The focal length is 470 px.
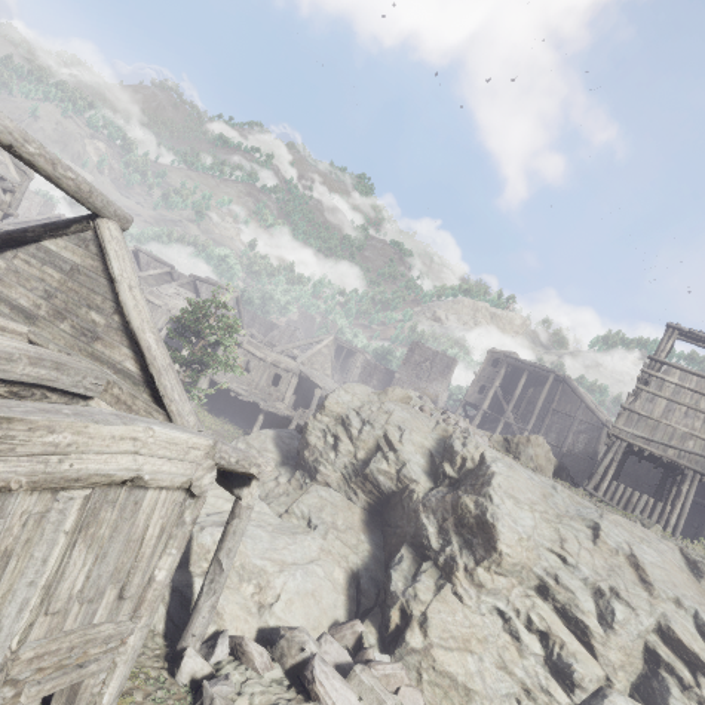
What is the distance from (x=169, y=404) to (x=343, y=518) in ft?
31.5

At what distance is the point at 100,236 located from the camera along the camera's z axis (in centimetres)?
939

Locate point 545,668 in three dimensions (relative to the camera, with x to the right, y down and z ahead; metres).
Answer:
(4.56, 7.46, 10.76)

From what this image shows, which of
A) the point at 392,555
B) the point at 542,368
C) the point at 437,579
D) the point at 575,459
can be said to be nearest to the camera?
the point at 437,579

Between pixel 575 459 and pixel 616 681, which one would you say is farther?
pixel 575 459

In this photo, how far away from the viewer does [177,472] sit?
7.04 meters

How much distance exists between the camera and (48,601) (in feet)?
19.5

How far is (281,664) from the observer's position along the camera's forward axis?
387 inches

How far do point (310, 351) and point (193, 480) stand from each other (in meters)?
27.9

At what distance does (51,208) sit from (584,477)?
3346 inches

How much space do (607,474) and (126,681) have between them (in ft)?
59.4

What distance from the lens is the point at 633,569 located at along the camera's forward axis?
12.0 metres

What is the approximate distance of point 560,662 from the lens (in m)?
10.6

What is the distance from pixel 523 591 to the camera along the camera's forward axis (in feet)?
38.1

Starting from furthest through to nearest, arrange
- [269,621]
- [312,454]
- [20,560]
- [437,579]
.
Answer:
[312,454] > [437,579] > [269,621] > [20,560]

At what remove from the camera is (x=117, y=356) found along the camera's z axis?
28.1 ft

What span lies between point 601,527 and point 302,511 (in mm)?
9094

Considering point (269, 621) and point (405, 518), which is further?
point (405, 518)

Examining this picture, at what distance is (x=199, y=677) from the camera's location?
30.3 feet

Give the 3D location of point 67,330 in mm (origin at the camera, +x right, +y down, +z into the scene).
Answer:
(-5212, -383, 9067)

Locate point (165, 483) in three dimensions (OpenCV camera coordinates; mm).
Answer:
(-2653, 1888, 6915)

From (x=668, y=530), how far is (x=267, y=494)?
50.6 ft

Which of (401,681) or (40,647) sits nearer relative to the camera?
(40,647)
